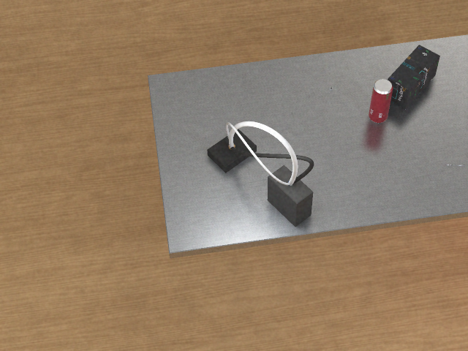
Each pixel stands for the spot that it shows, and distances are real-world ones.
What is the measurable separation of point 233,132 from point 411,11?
1.679m

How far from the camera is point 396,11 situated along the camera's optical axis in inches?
143.29

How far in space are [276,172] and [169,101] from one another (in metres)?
0.460

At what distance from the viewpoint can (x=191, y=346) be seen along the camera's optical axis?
282.1 cm

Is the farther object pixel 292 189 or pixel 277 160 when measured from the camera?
pixel 277 160

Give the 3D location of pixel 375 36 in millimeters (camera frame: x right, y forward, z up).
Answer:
(571, 3562, 559)

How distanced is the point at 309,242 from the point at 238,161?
0.739 meters

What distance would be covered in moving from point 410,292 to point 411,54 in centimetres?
84.3

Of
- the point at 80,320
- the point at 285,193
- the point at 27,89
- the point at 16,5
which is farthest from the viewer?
the point at 16,5

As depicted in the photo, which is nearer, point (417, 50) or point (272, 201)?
point (272, 201)

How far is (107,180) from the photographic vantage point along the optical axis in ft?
10.485

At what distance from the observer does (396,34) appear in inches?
140.46

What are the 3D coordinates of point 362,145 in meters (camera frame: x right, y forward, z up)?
(0.353, 2.427, 0.083)

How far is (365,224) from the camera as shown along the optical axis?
2.282 m

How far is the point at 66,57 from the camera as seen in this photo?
354.0cm

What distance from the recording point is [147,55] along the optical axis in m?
3.534

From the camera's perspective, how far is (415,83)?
243.9 cm
